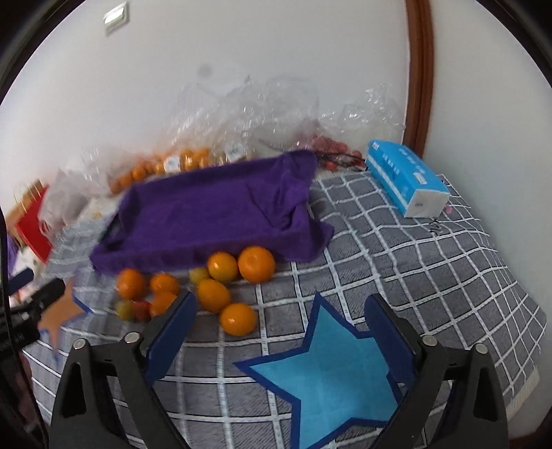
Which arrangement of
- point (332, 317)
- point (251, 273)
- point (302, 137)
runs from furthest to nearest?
point (302, 137)
point (251, 273)
point (332, 317)

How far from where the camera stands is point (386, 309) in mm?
89

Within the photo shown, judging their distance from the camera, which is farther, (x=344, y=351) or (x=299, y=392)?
(x=344, y=351)

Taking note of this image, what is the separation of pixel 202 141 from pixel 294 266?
37.7 centimetres

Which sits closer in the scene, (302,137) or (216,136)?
(302,137)

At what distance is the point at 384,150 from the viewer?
12.28 inches

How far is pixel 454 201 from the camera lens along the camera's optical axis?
319mm

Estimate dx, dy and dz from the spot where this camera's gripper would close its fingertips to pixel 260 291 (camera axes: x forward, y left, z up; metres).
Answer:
(0.094, 0.022, -0.024)

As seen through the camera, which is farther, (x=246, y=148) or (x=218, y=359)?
(x=246, y=148)

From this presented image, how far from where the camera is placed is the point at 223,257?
0.230m

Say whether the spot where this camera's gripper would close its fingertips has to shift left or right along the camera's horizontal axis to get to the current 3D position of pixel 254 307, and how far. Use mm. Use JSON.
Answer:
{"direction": "left", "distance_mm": 28}

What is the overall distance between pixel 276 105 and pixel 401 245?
0.316 metres

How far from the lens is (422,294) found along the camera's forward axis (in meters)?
0.193

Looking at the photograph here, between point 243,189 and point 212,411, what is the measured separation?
12.96 inches

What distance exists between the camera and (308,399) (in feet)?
0.456

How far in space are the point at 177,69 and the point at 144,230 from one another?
40.5 cm

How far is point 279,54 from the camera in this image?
14.52 inches

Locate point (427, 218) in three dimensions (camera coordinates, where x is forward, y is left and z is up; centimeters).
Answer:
(28.1, -23.6, 2.7)

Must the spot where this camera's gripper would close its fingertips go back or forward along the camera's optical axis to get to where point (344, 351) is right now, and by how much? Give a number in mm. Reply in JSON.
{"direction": "forward", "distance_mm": 38}

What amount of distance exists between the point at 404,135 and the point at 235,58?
508 mm

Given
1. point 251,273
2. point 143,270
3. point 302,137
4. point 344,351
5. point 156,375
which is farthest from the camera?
point 302,137

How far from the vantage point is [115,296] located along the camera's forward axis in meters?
0.217

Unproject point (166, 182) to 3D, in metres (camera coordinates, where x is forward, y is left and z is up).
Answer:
(0.373, 0.227, 0.106)

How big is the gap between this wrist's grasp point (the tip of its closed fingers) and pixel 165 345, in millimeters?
77

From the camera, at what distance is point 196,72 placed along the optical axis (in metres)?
0.376

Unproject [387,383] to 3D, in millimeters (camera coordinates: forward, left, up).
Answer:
(138, -95, -132)

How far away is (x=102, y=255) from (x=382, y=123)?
594mm
